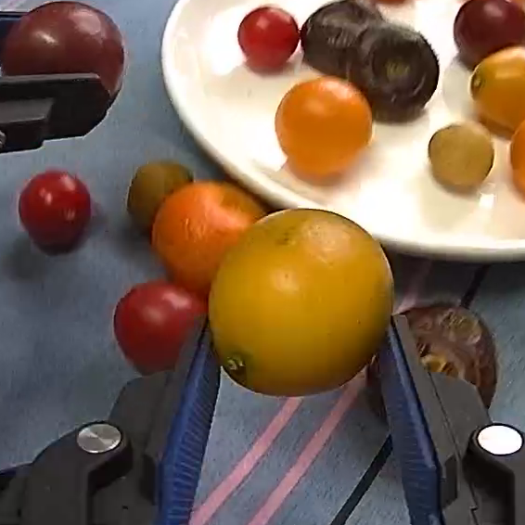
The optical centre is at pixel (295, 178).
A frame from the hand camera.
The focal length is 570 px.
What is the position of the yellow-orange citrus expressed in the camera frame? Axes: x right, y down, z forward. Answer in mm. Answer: (0, 20, 103)
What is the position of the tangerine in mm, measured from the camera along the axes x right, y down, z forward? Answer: (-34, 14, 185)
